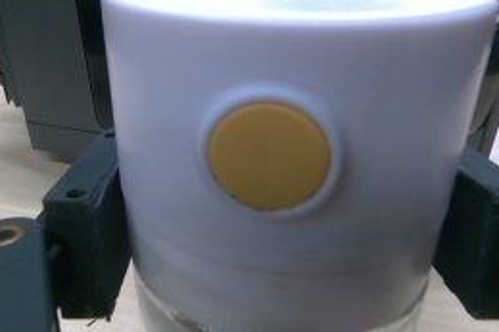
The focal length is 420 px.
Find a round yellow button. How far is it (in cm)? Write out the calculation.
Pixel: (269, 156)
Edges: (208, 156), (329, 156)
Size in pixels = 329 - 208 = 121 px
Actual size ≈ 1.6 cm
Depth = focal length * actual size / size in pixels = 420 * 1.6 / 121 = 5.6 cm
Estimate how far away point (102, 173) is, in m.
0.078
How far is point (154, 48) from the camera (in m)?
0.056
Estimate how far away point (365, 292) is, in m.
0.067
